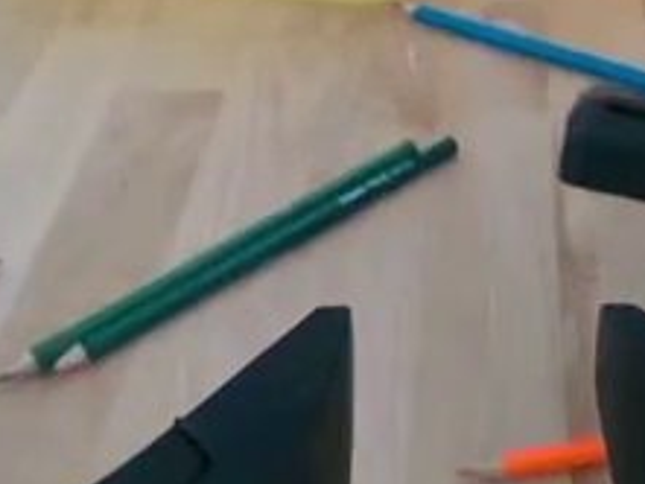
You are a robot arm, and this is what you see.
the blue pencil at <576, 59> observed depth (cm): 40.0
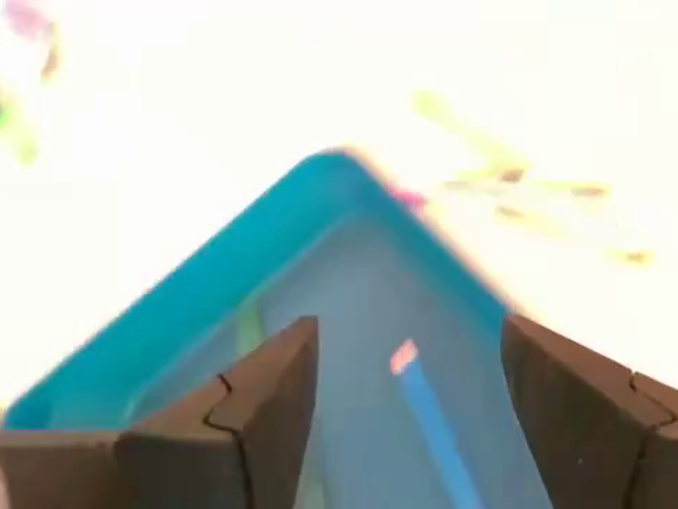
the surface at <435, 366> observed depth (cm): 22.8
